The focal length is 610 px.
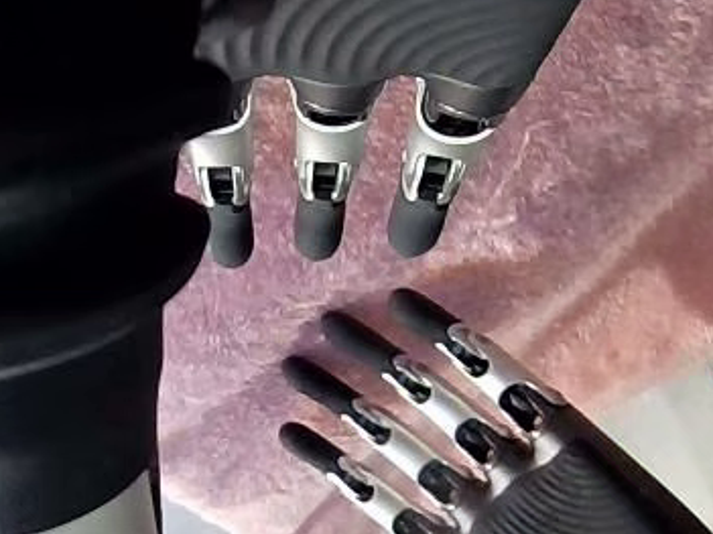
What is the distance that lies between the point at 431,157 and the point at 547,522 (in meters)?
0.155

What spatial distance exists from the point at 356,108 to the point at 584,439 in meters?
0.167

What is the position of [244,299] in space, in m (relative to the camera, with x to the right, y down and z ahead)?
(-0.048, 0.014, 0.254)

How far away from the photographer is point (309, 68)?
9.8 cm

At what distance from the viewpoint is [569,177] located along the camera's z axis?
266mm

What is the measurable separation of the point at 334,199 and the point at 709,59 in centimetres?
18.0

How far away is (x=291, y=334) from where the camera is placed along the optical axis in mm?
268

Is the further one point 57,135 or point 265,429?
point 265,429

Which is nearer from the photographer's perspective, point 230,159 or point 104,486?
point 104,486

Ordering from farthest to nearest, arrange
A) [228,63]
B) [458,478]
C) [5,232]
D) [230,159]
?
[458,478] → [230,159] → [228,63] → [5,232]

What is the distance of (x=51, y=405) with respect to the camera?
0.062 meters

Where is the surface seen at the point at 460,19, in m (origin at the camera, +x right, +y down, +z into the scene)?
(0.014, -0.035, 0.092)

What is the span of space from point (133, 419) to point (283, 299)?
0.619 ft

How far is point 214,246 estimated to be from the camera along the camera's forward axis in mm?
176

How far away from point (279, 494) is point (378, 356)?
0.098 metres

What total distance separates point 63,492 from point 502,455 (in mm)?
212

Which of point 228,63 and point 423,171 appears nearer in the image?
point 228,63

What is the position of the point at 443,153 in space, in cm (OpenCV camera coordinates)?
(2.0, -2.6, 14.9)

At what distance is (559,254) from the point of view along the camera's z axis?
27.9cm

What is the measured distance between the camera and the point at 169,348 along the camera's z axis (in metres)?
0.253

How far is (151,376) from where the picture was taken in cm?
7.3

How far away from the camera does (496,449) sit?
9.92 inches

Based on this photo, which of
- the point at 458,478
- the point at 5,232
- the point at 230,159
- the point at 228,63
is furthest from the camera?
the point at 458,478
